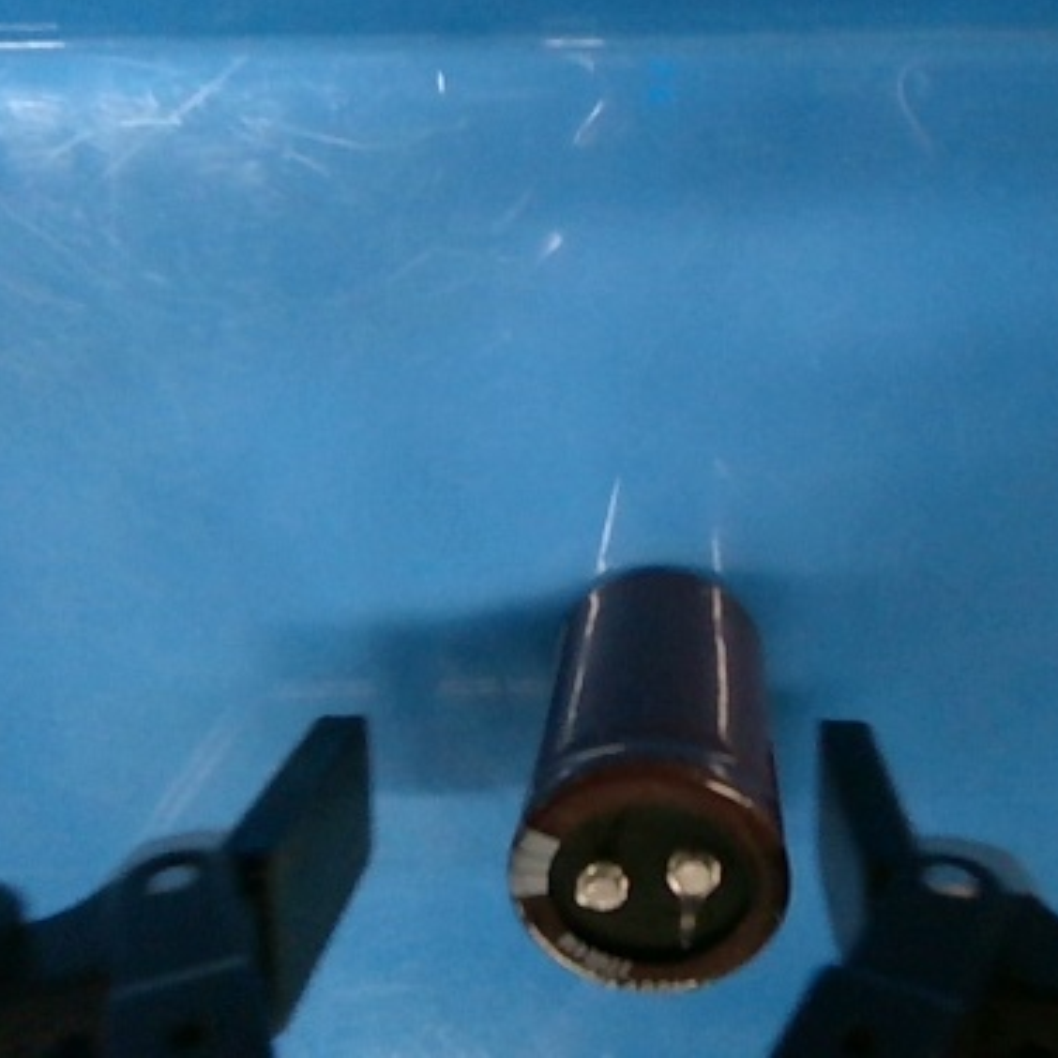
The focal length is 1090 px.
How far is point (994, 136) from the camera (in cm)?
13.5
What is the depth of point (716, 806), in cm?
11.2
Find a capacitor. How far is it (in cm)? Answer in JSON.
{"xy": [645, 876], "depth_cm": 11.3}
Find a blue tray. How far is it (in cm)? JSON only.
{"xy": [952, 201], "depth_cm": 13.8}
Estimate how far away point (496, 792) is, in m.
0.167
